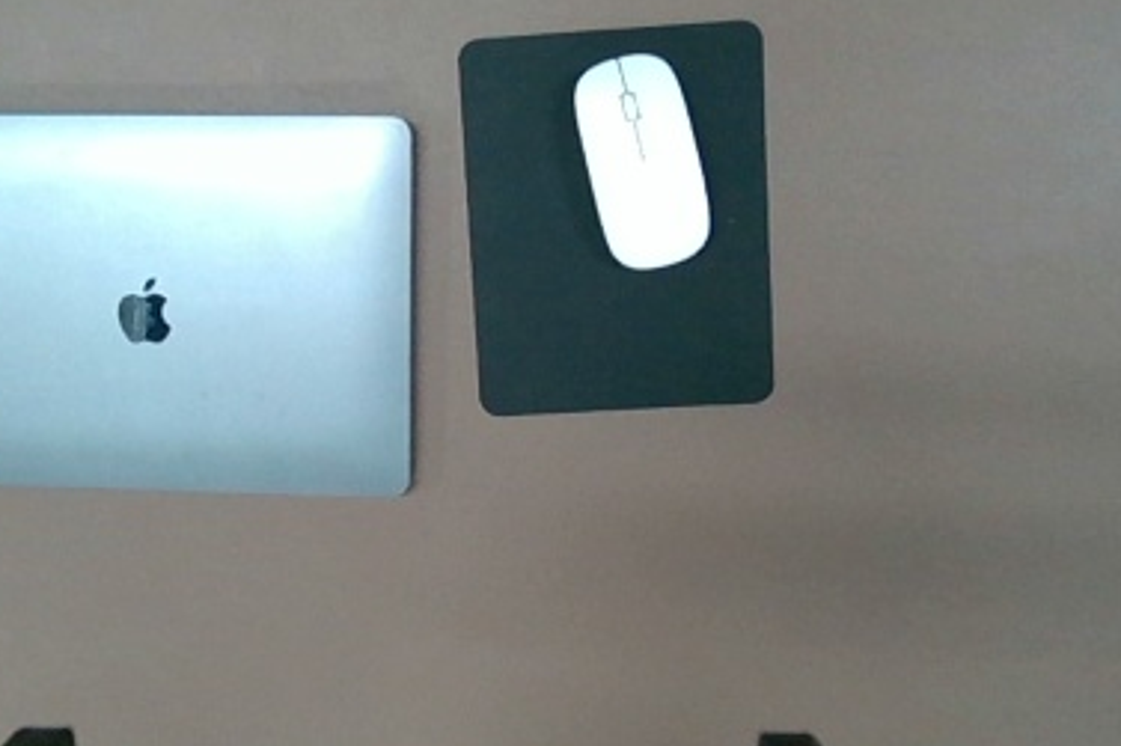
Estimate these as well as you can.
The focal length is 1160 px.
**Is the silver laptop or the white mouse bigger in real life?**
The silver laptop

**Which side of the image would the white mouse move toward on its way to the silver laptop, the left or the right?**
Left

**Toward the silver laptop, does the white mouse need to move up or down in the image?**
Down

